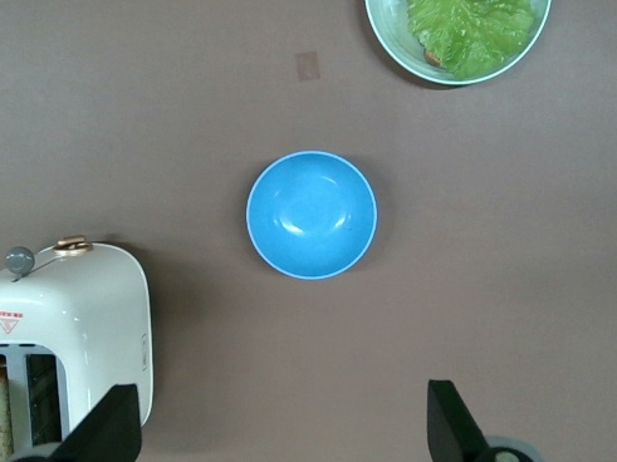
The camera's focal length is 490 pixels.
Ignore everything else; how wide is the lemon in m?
not in frame
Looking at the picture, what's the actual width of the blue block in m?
can't see any blue block
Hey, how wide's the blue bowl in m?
around 0.138 meters
